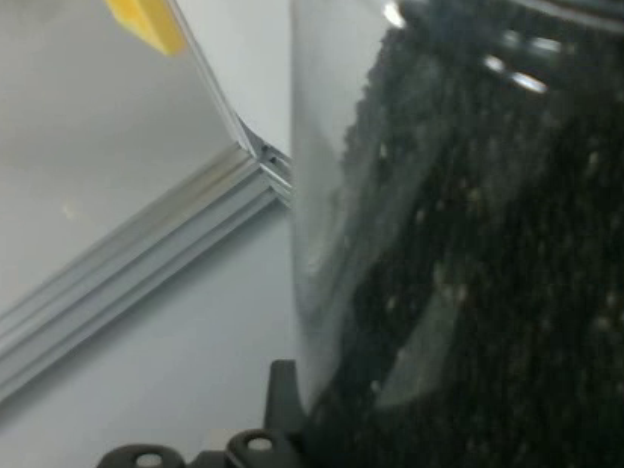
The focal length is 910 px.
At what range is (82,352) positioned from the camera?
941 mm

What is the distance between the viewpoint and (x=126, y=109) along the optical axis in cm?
122.2

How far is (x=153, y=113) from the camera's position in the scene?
1.206m

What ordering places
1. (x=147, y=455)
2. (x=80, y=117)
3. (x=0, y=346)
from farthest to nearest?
(x=80, y=117) > (x=0, y=346) > (x=147, y=455)

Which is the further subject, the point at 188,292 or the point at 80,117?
the point at 80,117

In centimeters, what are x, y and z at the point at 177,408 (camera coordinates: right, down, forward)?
(-12.5, 16.3, 84.7)

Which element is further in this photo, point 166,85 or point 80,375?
point 166,85

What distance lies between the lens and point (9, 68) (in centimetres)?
131.8

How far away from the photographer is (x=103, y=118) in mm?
1217

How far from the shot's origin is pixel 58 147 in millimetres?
1196

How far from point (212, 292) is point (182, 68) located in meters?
0.425

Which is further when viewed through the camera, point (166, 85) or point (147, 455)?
point (166, 85)

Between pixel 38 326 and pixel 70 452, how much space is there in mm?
139

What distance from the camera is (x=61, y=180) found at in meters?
1.155

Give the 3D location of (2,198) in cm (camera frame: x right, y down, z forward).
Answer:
(-39.1, -4.5, 114.8)

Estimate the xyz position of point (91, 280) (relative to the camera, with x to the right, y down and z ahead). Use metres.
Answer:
(-0.228, 0.048, 0.938)

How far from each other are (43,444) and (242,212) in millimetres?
320

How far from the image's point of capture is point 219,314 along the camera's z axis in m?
0.919

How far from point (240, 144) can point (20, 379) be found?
1.115ft

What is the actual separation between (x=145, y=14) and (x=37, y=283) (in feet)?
0.980

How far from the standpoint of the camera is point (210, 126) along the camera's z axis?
116.3cm

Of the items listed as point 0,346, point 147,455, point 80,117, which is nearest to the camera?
point 147,455

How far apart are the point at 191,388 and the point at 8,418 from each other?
197 mm
